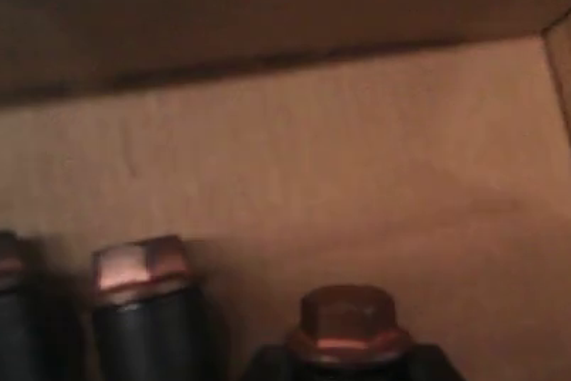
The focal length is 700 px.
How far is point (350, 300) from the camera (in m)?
0.11
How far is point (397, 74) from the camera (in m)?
0.14
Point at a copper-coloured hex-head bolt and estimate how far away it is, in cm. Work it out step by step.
Location: (348, 327)
Edge pixels: (297, 326), (399, 326)
Apparent size = 399 − 297 = 102 px
Real size ≈ 1.6 cm
Depth = focal length × real size / apparent size = 700 × 1.6 / 102 = 11.0 cm
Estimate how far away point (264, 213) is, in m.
0.13
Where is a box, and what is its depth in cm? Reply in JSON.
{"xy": [477, 107], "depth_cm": 14.4}
